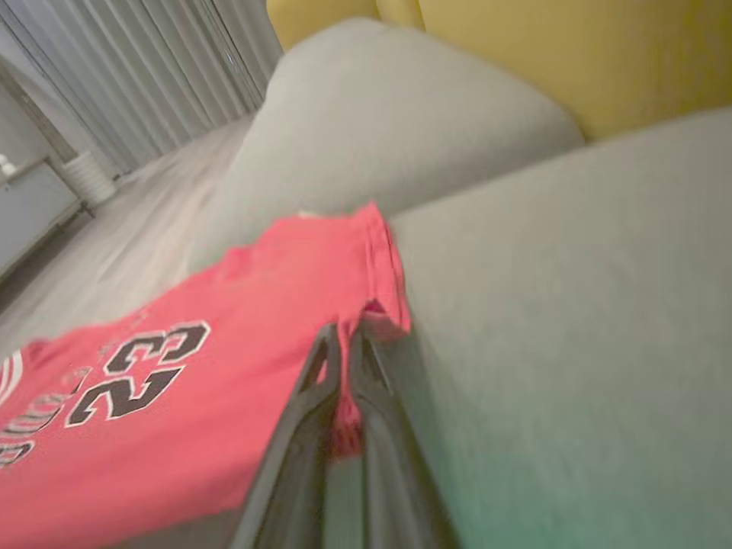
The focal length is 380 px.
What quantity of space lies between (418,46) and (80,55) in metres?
3.424

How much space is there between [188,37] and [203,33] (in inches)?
4.73

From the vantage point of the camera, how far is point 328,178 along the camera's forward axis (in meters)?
0.503

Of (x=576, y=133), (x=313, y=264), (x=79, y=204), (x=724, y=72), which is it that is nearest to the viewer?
(x=313, y=264)

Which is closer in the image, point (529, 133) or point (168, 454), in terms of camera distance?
point (168, 454)

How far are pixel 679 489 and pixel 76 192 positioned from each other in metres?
3.279

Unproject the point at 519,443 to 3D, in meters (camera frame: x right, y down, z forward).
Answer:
(0.058, 0.064, 0.140)

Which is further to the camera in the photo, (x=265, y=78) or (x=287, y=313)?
(x=265, y=78)

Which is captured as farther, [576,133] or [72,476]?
[576,133]

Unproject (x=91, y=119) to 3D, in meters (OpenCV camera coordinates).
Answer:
(-2.406, -1.370, 3.219)

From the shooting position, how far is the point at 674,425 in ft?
0.425

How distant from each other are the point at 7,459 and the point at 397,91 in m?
0.649

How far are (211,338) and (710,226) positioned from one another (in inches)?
10.69

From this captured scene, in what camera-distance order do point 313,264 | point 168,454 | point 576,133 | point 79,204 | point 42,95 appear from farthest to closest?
point 42,95, point 79,204, point 576,133, point 313,264, point 168,454

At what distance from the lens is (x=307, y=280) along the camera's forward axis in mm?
233

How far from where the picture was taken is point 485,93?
1.728 ft

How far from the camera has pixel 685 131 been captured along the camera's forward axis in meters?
0.291

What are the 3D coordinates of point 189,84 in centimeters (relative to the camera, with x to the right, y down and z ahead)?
(-147.6, -159.1, 316.2)

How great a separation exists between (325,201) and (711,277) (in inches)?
15.14

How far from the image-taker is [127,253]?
173.0 cm

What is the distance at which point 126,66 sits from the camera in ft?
9.946

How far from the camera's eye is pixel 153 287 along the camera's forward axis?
1328 millimetres

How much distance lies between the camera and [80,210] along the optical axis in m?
2.679
